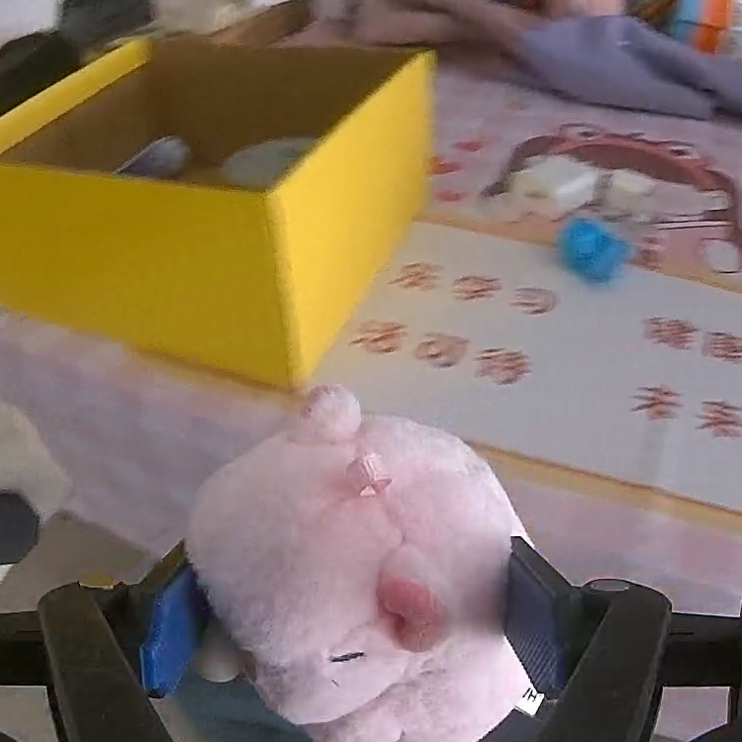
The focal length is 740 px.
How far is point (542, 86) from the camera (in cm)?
68.0
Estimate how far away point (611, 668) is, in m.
0.07
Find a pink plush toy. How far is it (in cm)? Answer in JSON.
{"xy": [357, 569], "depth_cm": 11.2}
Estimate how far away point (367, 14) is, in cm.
70.2
